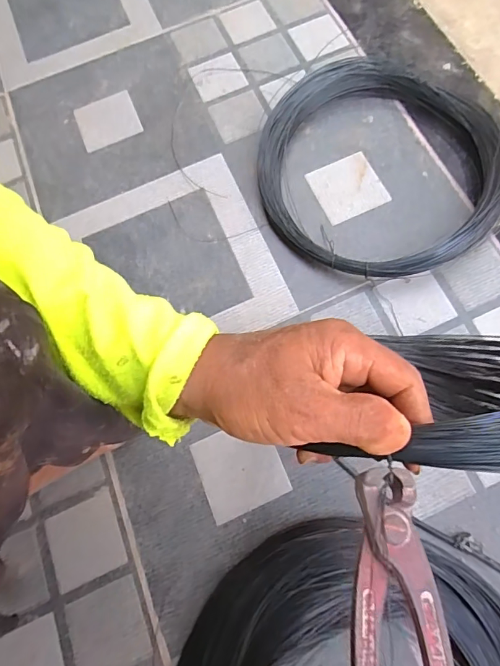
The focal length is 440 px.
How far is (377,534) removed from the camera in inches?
8.23

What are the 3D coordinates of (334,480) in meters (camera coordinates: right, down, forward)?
(0.087, 0.145, 0.464)

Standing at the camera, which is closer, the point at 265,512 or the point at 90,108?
the point at 265,512

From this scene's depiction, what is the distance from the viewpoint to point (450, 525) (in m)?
0.439

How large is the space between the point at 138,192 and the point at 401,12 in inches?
17.73

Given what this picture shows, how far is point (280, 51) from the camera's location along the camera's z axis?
601 mm

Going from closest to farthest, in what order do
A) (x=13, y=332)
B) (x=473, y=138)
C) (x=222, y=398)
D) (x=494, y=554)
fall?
(x=13, y=332), (x=222, y=398), (x=494, y=554), (x=473, y=138)

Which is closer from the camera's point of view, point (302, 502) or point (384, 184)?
point (302, 502)

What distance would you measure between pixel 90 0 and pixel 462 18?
1.867ft

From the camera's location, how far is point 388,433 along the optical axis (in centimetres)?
20.6

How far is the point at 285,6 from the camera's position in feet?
2.013

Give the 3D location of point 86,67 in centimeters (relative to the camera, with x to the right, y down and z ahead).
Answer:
(-24.0, -39.3, 63.1)

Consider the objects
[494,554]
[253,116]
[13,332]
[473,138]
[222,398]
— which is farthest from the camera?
[253,116]

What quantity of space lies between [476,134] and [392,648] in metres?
0.549

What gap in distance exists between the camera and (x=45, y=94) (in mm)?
635

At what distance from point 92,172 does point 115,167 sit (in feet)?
0.103

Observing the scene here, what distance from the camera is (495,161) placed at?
456 millimetres

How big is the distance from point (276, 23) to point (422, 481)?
0.639 m

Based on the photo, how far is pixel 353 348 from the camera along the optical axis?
22.2cm

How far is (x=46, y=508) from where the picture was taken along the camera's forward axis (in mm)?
496

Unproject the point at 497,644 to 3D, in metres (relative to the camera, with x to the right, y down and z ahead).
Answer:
(0.202, 0.249, 0.378)

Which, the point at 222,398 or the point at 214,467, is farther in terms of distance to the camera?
the point at 214,467

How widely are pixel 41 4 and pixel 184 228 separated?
0.474 metres
